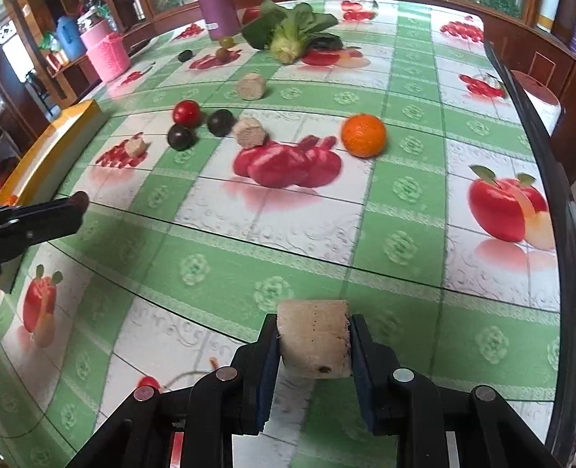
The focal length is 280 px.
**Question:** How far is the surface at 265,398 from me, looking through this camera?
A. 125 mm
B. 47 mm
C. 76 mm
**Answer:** C. 76 mm

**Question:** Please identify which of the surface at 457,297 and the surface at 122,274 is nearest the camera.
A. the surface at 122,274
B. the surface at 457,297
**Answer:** B. the surface at 457,297

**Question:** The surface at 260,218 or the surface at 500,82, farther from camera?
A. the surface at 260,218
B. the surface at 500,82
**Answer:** B. the surface at 500,82

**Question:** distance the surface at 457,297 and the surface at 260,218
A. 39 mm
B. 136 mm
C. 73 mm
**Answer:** B. 136 mm

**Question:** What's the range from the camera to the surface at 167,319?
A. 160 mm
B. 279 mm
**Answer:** A. 160 mm

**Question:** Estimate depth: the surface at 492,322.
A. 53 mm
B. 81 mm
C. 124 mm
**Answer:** C. 124 mm

